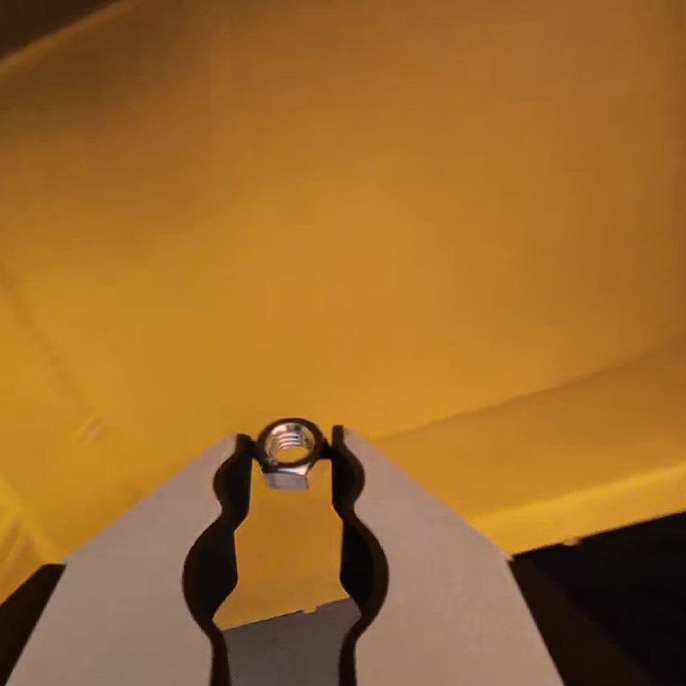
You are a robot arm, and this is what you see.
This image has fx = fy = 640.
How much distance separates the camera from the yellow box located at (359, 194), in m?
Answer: 0.183 m
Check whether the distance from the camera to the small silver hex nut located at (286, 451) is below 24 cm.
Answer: yes
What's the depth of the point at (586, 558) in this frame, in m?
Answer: 0.217 m
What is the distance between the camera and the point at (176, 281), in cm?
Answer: 18.9 cm
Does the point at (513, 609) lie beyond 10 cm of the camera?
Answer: no
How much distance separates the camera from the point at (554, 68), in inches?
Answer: 6.9 in
